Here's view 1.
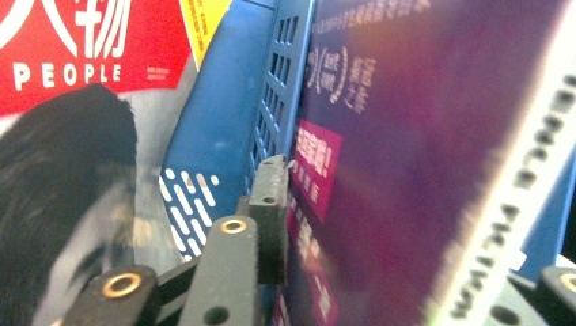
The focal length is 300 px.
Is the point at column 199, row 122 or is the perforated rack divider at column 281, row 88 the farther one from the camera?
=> The point at column 199, row 122
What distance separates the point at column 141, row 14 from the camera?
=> 12.2 centimetres
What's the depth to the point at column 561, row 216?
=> 16.3 centimetres
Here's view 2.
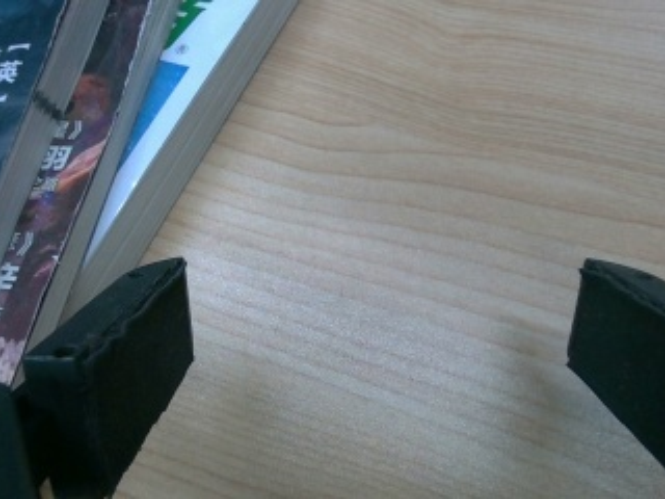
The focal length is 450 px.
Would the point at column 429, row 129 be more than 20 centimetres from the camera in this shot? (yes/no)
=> No
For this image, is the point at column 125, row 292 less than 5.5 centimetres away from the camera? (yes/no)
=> No
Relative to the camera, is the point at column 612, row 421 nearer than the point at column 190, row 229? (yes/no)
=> Yes
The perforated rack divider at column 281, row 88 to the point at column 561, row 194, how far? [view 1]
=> 16.9 centimetres
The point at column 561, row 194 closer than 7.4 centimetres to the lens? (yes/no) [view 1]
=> No
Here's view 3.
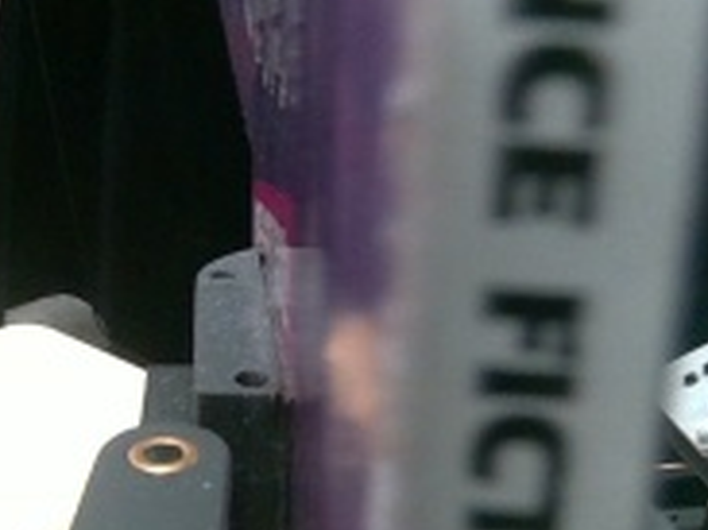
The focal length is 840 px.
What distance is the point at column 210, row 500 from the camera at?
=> 6.9 centimetres
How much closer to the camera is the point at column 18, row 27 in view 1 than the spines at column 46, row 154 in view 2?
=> 5.0 centimetres
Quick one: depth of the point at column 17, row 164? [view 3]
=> 141.6 centimetres
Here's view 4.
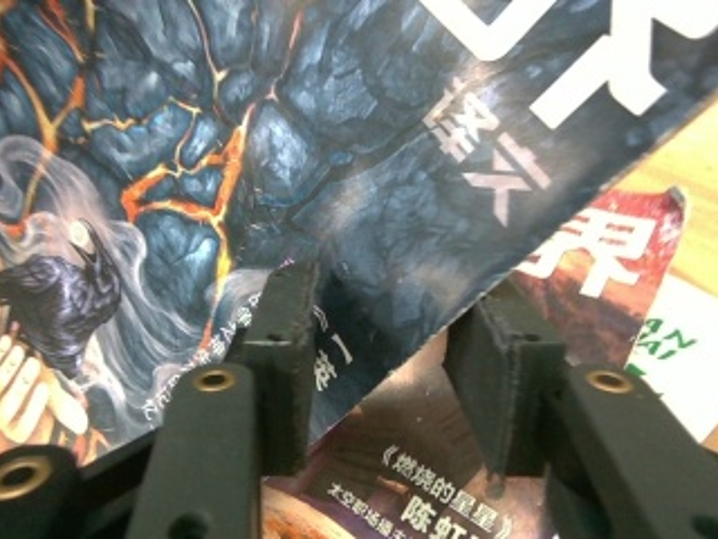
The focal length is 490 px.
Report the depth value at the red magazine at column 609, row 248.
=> 17.6 centimetres
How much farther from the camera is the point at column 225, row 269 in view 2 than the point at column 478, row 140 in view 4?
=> 3.1 centimetres
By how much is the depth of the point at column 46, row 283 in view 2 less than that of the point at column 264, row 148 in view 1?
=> 6.0 centimetres
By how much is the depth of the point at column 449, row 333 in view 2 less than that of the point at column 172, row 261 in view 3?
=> 142.0 centimetres
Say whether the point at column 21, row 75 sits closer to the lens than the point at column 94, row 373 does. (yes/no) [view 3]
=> No
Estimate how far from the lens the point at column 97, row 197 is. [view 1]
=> 11.7 centimetres
